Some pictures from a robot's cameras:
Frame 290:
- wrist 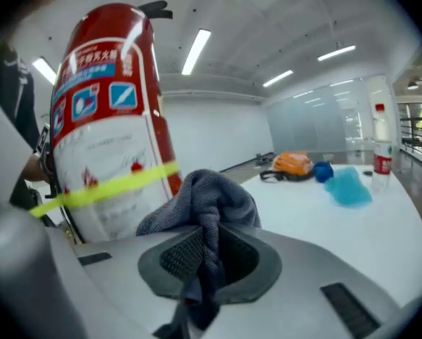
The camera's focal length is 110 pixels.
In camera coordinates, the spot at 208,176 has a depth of 10 centimeters.
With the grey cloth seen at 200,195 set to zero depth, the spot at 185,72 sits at 198 centimeters.
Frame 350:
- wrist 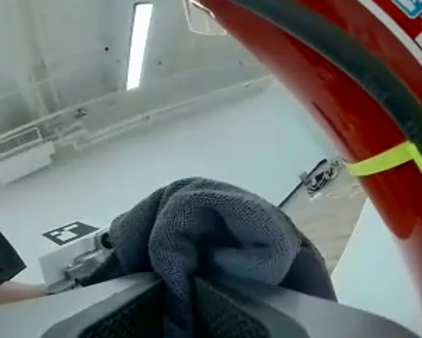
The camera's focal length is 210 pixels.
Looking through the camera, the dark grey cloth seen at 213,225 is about 10 centimeters away.
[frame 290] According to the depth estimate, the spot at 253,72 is 340 centimeters from the camera.
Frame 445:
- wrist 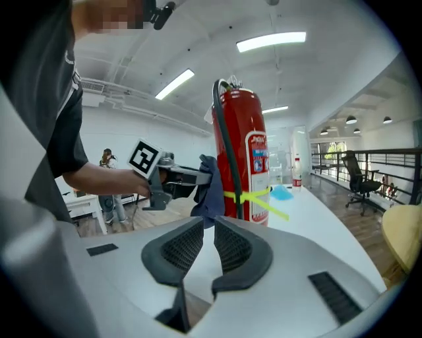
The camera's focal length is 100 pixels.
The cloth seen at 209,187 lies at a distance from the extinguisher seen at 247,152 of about 11 centimeters.
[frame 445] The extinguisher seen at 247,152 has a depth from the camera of 19 centimeters.
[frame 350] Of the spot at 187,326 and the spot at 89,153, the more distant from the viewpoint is the spot at 89,153.
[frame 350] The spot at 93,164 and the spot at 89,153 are 23 centimeters apart.
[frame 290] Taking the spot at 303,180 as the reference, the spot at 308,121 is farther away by 281 centimeters.
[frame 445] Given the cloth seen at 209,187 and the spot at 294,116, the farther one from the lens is the spot at 294,116.
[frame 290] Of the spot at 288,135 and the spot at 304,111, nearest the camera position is the spot at 304,111.
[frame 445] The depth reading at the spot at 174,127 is 404 centimeters.
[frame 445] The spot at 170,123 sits 379 centimeters from the camera.
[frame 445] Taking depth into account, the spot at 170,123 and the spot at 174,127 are 29 centimeters apart.
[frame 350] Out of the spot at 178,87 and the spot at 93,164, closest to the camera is the spot at 93,164.
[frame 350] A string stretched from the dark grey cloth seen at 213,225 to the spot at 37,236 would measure 365 centimeters.
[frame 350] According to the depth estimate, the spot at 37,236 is 247 centimeters from the camera.
